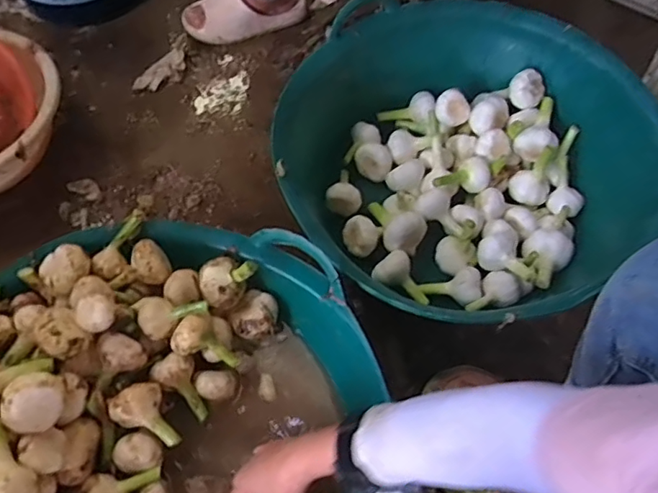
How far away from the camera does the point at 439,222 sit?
0.819 m

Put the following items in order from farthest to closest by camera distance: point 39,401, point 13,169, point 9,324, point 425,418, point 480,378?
point 13,169 > point 480,378 > point 9,324 > point 39,401 > point 425,418

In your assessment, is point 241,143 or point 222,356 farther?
point 241,143

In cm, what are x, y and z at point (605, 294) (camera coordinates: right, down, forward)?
(20.9, 3.7, 41.7)

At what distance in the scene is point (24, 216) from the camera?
87.3cm

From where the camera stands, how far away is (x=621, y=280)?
0.404 m

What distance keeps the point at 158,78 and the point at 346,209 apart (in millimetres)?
461

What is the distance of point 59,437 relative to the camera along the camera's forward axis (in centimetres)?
54.0

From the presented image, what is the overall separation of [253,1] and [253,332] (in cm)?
66.2

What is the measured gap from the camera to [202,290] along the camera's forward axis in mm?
639

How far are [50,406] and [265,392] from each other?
0.234m

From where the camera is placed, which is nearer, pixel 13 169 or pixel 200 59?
pixel 13 169

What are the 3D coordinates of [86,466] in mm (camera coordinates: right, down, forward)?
(-253, 229, 569)

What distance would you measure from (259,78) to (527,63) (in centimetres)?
47.0

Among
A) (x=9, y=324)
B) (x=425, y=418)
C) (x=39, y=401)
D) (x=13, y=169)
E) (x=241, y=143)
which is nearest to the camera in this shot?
(x=425, y=418)

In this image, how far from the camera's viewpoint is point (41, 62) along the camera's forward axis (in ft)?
2.890

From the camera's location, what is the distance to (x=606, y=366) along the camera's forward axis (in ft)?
1.340

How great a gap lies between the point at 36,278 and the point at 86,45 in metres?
0.641

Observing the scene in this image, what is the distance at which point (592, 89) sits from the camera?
787 millimetres

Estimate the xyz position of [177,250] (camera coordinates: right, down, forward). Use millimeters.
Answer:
(-187, 5, 674)

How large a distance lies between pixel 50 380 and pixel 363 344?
318 millimetres

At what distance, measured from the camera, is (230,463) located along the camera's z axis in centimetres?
62.7

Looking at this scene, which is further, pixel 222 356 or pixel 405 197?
pixel 405 197
